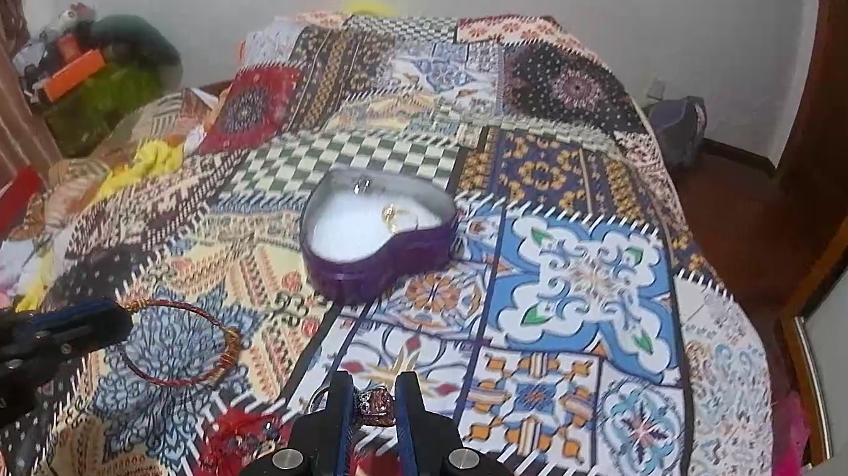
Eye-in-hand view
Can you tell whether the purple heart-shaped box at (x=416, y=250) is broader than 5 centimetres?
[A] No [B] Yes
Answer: B
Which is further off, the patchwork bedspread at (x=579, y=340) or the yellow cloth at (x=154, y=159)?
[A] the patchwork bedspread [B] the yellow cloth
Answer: B
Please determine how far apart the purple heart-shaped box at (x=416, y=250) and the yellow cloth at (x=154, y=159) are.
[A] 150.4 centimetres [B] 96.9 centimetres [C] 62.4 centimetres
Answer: C
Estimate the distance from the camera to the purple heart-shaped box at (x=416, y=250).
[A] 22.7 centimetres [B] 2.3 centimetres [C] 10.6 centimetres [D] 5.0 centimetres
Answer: A
